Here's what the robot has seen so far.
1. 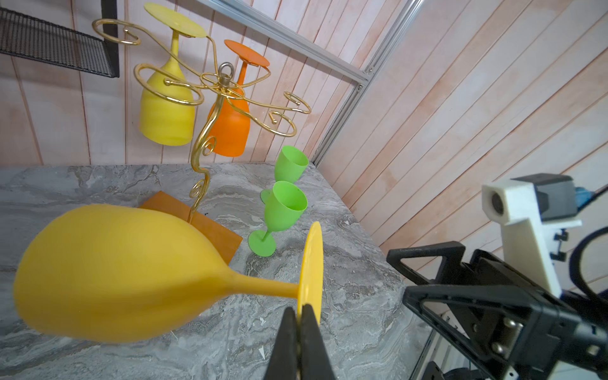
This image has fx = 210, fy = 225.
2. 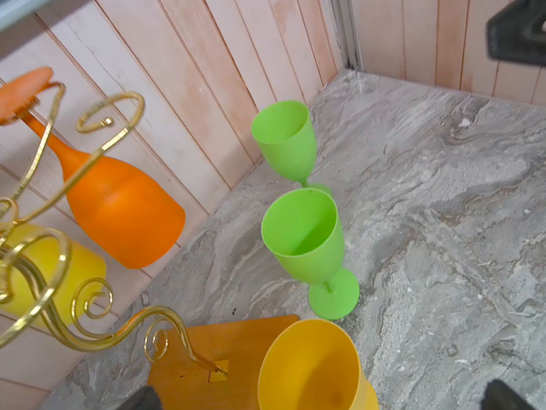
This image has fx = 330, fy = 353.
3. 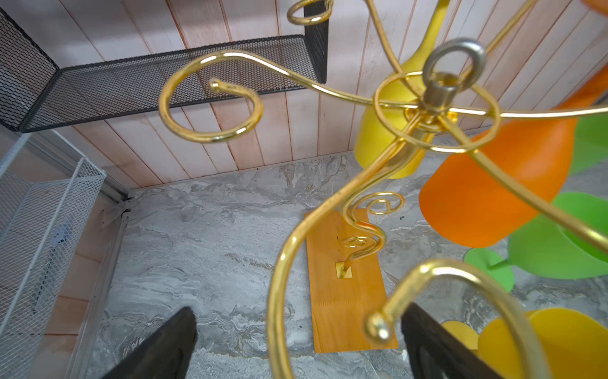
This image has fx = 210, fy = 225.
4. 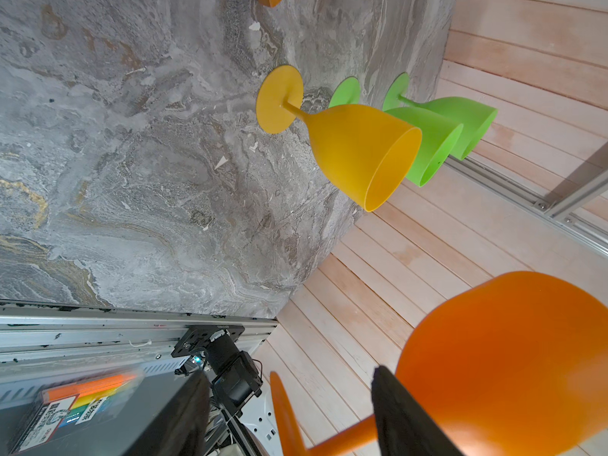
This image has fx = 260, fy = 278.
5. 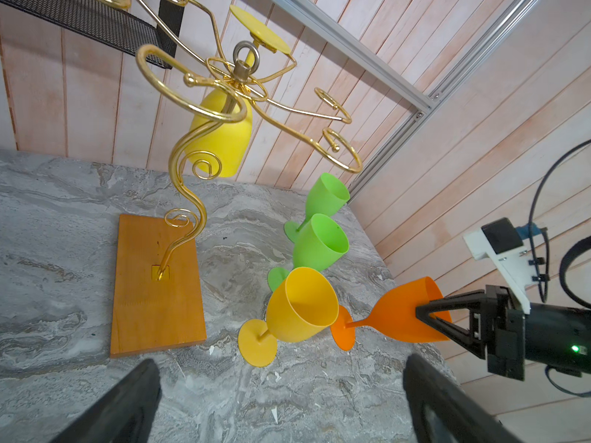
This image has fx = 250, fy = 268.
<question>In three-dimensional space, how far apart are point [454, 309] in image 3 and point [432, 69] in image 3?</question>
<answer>373 mm.</answer>
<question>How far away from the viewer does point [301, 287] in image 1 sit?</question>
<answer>89 mm.</answer>
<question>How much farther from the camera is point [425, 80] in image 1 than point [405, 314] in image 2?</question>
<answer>285 mm.</answer>
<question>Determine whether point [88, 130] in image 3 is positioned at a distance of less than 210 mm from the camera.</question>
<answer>No.</answer>
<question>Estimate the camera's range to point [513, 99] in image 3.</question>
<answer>477 mm.</answer>
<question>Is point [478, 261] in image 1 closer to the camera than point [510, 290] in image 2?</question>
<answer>Yes.</answer>
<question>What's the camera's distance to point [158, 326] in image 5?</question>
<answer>327 mm.</answer>
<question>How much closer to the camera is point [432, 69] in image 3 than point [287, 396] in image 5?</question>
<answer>296 mm.</answer>
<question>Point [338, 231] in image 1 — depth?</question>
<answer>710 mm.</answer>
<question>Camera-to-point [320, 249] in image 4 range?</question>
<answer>708 mm.</answer>
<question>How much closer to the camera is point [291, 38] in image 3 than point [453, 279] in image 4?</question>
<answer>430 mm.</answer>
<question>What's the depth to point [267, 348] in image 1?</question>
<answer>389 mm.</answer>
